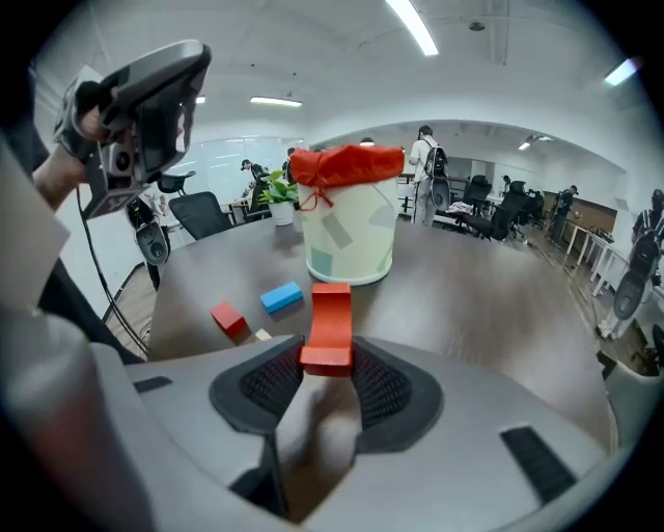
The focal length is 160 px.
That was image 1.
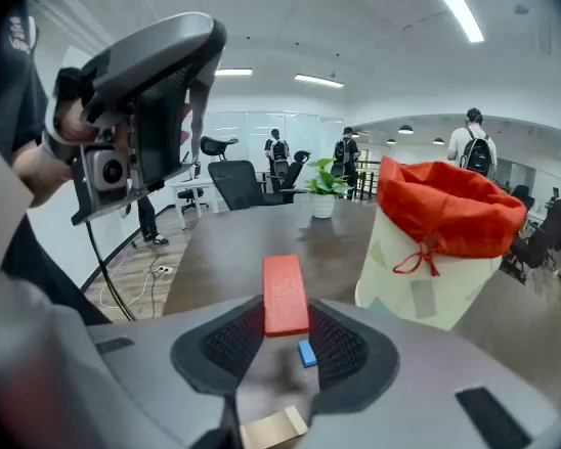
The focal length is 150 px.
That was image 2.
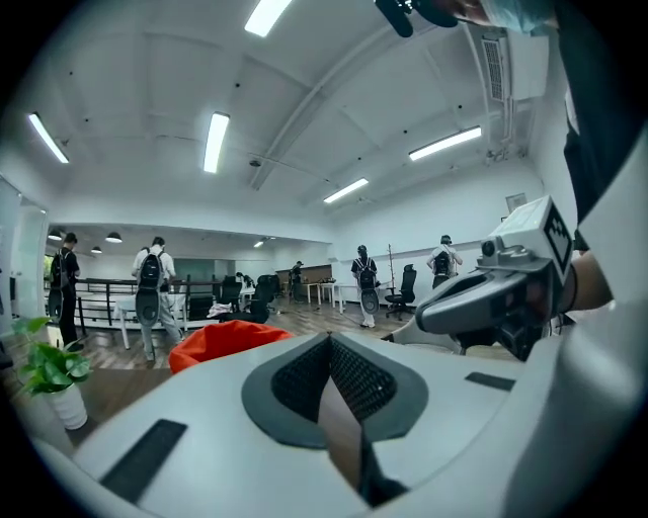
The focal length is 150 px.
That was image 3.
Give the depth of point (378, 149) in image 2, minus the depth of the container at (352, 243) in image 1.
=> 4141 mm.
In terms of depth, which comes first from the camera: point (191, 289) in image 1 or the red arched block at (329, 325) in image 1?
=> The red arched block at (329, 325) in image 1.
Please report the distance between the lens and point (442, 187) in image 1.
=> 1712 mm.
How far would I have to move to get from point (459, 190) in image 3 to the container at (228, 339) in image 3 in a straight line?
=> 4185 mm.
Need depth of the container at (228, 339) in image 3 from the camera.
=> 236 mm.
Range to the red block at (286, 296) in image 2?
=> 113 mm.
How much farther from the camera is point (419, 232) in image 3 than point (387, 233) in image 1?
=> 3042 mm.
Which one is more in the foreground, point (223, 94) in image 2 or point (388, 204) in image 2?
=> Point (388, 204) in image 2.
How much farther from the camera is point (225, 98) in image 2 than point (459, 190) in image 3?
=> 766 mm.
